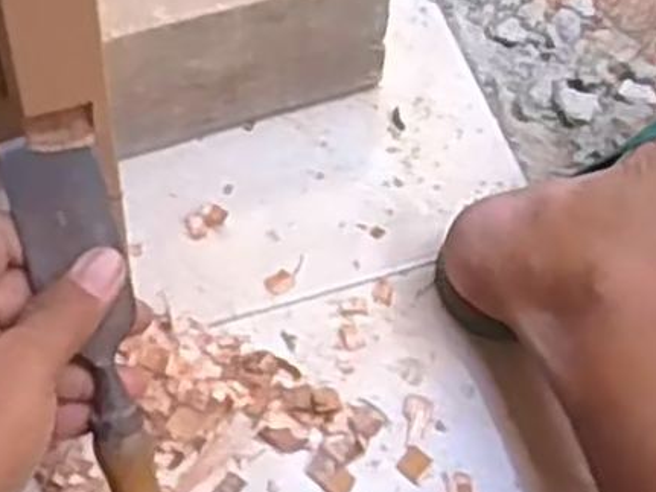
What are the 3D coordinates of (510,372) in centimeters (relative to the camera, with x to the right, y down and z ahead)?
(10.7, 7.4, 66.5)

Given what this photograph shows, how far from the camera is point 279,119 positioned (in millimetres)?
758

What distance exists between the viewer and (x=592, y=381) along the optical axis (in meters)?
0.567

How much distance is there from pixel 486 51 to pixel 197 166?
23.3 cm

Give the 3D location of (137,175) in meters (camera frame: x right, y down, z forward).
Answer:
(-0.123, -0.045, 0.727)

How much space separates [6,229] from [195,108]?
0.290m

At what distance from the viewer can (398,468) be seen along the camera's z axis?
0.640 metres

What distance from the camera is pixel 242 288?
693 millimetres

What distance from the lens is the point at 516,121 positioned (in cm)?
77.8

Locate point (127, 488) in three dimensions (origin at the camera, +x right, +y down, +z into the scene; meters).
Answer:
(-0.084, 0.101, 0.476)

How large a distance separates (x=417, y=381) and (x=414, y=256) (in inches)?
3.24

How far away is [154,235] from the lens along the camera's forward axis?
2.310ft

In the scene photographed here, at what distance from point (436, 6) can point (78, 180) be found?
17.20 inches

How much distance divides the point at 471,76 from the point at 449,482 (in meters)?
0.290

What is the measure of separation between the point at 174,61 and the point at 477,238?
208mm

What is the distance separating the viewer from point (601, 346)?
0.574 metres

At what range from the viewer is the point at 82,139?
44.2 centimetres

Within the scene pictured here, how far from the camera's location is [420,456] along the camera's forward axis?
2.107 ft
